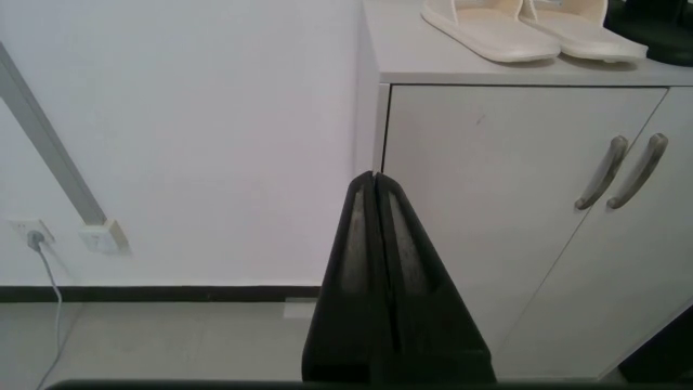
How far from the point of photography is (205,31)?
42.0 cm

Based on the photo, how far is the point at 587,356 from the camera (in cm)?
52.7

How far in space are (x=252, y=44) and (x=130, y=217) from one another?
14.53 inches

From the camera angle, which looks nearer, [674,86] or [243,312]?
[674,86]

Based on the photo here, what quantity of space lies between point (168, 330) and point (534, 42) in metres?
0.763

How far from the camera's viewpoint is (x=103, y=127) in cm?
48.7

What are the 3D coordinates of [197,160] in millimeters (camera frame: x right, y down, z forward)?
(-221, -58, 527)

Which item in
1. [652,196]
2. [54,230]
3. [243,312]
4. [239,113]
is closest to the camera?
[652,196]

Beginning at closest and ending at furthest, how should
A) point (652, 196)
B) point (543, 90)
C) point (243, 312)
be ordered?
point (543, 90)
point (652, 196)
point (243, 312)

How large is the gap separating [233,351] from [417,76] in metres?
0.645

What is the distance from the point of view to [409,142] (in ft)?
0.851

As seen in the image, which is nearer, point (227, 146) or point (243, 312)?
point (227, 146)

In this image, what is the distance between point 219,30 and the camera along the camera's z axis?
0.420 m

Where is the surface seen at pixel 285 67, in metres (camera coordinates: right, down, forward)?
(-0.076, -0.168, 0.448)

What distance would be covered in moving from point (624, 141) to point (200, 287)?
2.325 feet

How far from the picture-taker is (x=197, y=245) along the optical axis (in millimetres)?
640

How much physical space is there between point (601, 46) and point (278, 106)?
0.360 metres

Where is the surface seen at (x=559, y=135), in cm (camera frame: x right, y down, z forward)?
(16.3, -4.9, 26.6)

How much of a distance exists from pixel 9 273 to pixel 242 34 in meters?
0.678

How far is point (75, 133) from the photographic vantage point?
49.1 centimetres

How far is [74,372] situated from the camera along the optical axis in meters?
0.646

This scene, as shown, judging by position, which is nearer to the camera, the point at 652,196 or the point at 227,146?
the point at 652,196

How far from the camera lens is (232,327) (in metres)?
0.711
